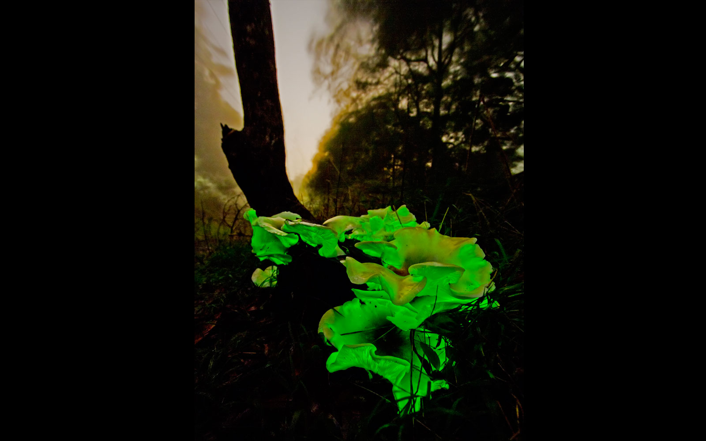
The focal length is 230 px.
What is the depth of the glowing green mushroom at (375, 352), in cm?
29.6
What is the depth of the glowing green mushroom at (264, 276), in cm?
52.7
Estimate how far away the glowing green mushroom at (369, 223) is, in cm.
38.7
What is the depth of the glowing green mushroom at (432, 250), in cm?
30.5
